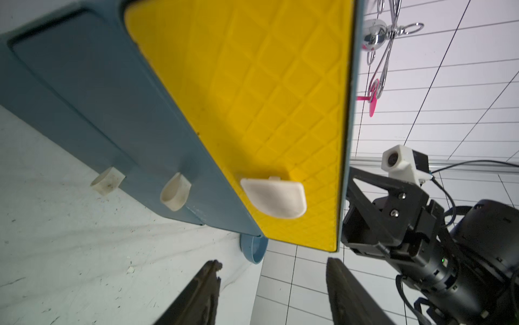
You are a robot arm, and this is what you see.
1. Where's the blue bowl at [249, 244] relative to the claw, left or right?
Left, as far as I can tell.
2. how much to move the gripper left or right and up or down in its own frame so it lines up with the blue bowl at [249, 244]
Move 39 millimetres to the left and 276 millimetres down.
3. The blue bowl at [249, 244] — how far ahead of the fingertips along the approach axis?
About 248 millimetres, forward only.
